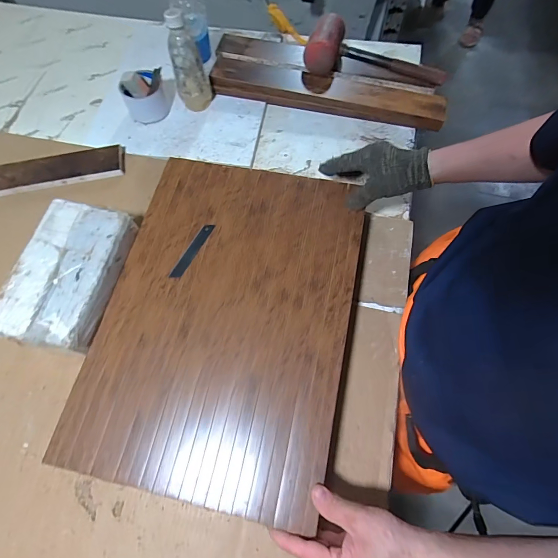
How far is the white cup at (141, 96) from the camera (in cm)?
67.7
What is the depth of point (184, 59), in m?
0.61
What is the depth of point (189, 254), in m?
0.51
